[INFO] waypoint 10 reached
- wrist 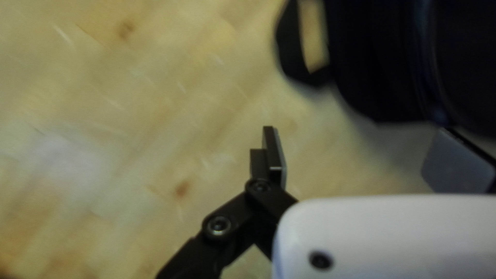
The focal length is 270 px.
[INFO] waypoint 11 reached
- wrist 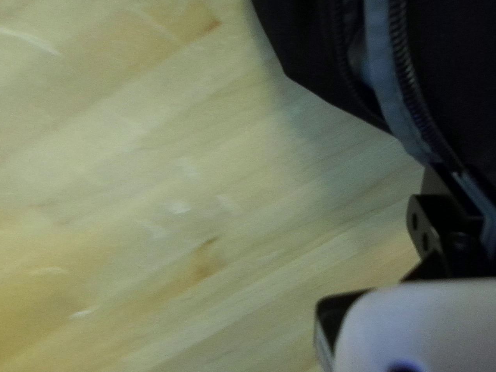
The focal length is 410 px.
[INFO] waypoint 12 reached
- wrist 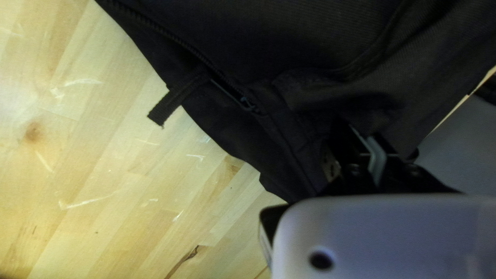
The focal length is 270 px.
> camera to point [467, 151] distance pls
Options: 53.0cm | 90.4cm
53.0cm
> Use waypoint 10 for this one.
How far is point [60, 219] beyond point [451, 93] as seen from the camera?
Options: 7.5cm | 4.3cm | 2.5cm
7.5cm
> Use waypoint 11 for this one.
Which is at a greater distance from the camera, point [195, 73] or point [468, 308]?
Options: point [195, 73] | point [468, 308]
point [195, 73]
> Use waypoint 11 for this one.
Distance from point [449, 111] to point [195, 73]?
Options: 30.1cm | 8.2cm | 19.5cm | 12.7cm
12.7cm
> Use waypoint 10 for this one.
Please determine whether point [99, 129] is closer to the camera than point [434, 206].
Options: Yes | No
No
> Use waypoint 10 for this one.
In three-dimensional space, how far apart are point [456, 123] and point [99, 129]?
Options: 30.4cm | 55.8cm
30.4cm
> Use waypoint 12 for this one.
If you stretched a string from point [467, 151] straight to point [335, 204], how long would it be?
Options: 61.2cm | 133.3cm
61.2cm
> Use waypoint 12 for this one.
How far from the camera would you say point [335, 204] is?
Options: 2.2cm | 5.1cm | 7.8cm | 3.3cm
7.8cm
